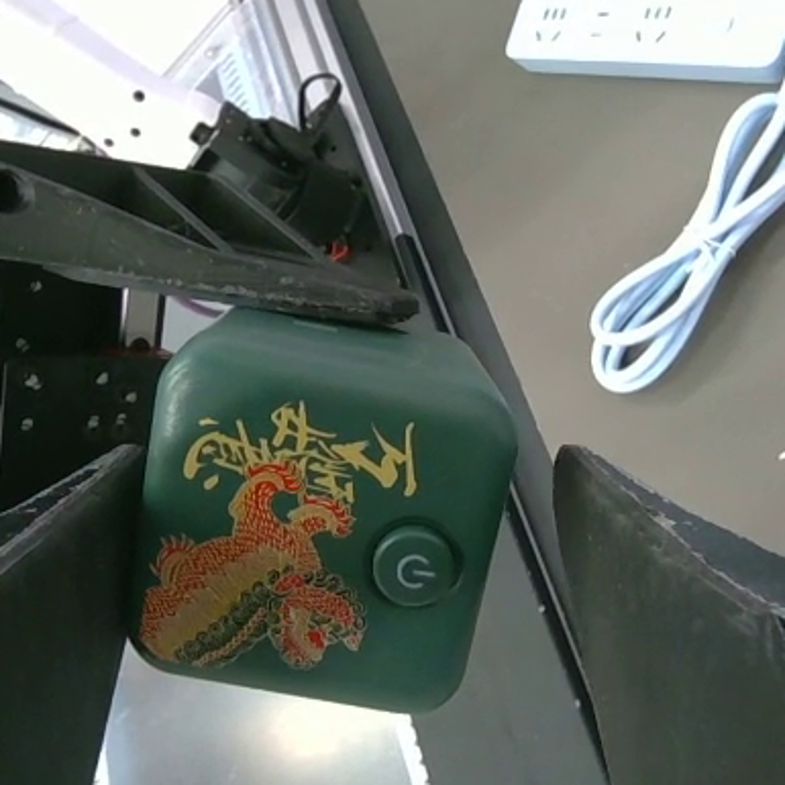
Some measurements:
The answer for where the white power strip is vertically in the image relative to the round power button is up.
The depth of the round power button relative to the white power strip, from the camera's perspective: closer.
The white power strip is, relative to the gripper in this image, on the right.
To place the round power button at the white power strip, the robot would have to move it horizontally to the right in the image.
